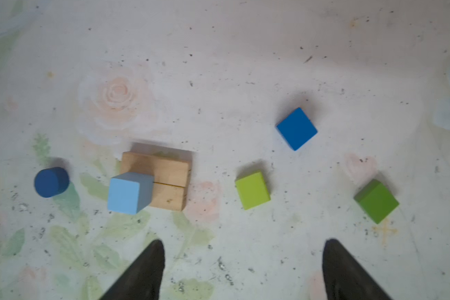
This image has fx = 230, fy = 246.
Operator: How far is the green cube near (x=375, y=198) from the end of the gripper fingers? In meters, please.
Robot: 0.20 meters.
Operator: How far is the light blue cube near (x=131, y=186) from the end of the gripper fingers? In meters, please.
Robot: 0.16 meters.
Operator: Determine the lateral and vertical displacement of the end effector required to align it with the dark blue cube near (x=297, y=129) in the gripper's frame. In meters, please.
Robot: 0.05 meters to the right, 0.02 meters down.
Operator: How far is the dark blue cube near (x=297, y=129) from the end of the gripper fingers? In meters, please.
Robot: 0.15 meters.
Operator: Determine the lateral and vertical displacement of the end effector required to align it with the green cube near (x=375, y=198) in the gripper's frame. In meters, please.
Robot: 0.14 meters to the right, 0.08 meters down.
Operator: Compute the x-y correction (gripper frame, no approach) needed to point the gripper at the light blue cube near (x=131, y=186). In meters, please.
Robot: 0.10 meters to the left, 0.06 meters down.
